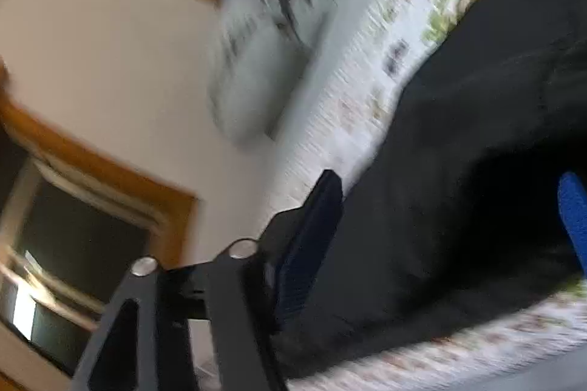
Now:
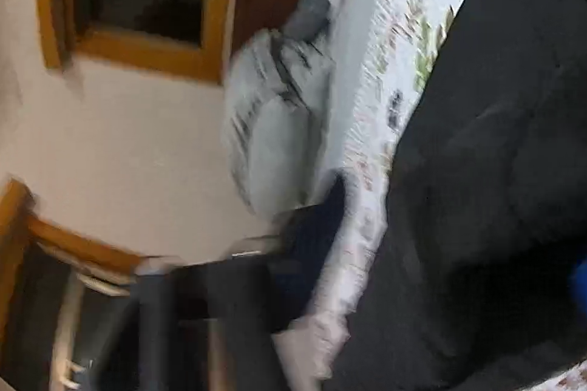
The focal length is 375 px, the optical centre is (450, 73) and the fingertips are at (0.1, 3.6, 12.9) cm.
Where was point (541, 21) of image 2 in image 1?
[567, 2]
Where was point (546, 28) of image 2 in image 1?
[569, 8]
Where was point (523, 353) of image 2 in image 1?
[478, 289]
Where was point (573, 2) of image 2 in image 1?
out of view
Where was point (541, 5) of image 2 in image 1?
out of view
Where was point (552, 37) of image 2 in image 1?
[573, 16]
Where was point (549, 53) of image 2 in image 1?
[573, 27]
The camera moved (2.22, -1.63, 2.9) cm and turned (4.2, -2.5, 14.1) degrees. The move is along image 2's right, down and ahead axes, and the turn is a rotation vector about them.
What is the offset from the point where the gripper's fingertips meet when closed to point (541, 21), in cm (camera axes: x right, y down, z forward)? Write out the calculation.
In image 1: (567, 2)
Lens distortion: too large to triangulate
Depth ≈ 17.9 cm
Right of the camera ≈ 4.5 cm
Down from the camera ≈ -2.6 cm
From the fingertips = (right, down, depth) - fingertips = (4.5, -2.6, 17.9) - (0.1, 3.6, 12.9) = (4.4, -6.2, 5.0) cm
Between the fingers? no
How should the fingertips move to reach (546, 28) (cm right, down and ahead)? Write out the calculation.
In image 1: (569, 8)
Lens distortion: too large to triangulate
Depth ≈ 17.4 cm
Right of the camera = (x - centre x) * depth / focal length = (546 - 450) * 17.4 / 375 = 4.5 cm
Down from the camera = (y - centre y) * depth / focal length = (28 - 73) * 17.4 / 375 = -2.1 cm
From the fingertips = (right, down, depth) - fingertips = (4.5, -2.1, 17.4) - (0.1, 3.6, 12.9) = (4.4, -5.7, 4.5) cm
Between the fingers? no
